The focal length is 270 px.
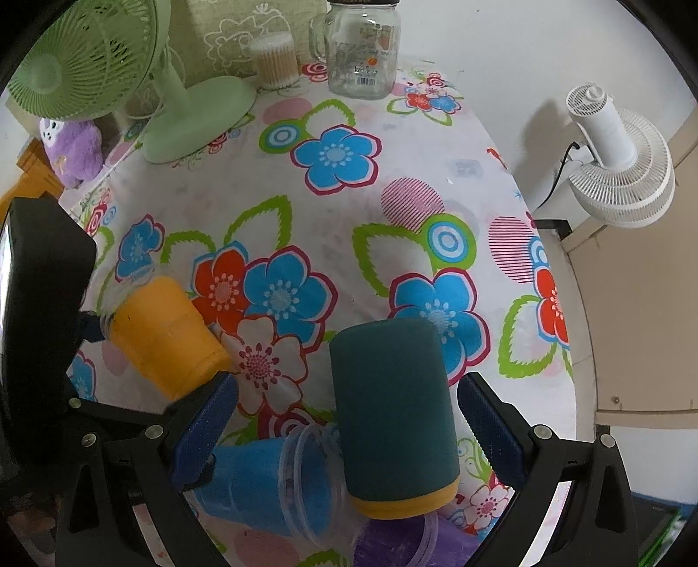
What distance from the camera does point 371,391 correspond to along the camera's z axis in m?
0.127

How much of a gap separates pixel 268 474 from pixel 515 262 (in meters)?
0.232

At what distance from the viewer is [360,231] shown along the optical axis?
0.204 m

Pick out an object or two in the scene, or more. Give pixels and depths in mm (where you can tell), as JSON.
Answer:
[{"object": "glass mug jar", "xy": [362, 52]}, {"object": "blue cup", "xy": [270, 483], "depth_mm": 102}, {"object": "dark green cup", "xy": [393, 418], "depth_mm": 120}, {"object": "purple cup", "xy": [406, 545]}, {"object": "green desk fan", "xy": [130, 73]}, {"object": "cotton swab jar", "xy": [275, 61]}]

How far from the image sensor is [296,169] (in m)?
0.223

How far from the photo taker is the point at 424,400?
0.122m

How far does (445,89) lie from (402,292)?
0.977 ft

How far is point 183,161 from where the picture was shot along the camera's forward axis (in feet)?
0.788

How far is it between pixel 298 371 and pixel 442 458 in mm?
109

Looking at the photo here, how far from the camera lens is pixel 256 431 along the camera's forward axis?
0.550ft

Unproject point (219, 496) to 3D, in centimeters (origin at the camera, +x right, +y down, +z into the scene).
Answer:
(-7.1, 11.1, 10.8)

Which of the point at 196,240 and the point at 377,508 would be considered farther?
the point at 196,240

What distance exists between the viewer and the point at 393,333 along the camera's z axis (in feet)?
0.438

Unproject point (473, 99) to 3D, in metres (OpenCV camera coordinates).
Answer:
(0.245, -0.383, 0.369)

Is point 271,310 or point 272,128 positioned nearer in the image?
point 271,310

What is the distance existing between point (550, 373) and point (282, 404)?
0.698 feet

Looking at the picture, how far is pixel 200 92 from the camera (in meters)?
0.245

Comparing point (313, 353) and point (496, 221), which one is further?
point (496, 221)
